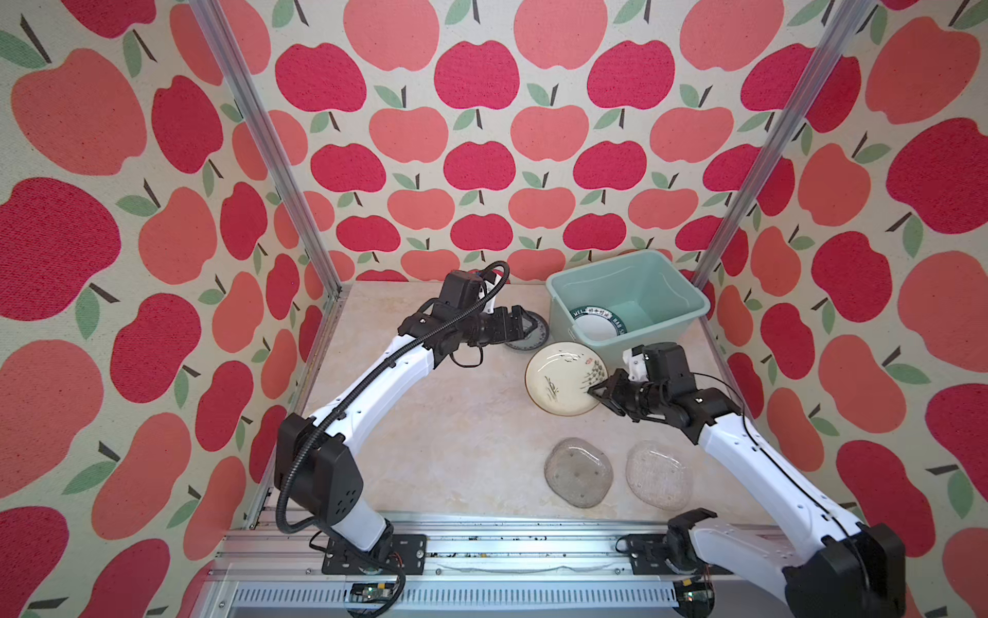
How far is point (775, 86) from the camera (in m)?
0.820
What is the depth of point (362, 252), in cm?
116.5
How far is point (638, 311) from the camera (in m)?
1.180
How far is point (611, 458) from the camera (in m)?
0.869
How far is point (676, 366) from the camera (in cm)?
61.8
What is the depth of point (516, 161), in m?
0.963
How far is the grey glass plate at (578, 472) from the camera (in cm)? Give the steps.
Edges: (556, 495), (601, 450)
Real size ≈ 14.6 cm
Size in pixels = √((601 - 556)² + (495 - 450)²) = 64 px
Focal length ≈ 380 px
Depth = focal length · real size / size in pixels = 380 · 14.6 / 64 = 86.7 cm
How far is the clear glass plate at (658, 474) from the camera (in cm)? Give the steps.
Edges: (658, 441), (658, 508)
Real size ≈ 14.8 cm
Size in pixels = 508 - 441 = 67 px
Depth = focal length · real size / size in pixels = 380 · 14.8 / 67 = 83.9 cm
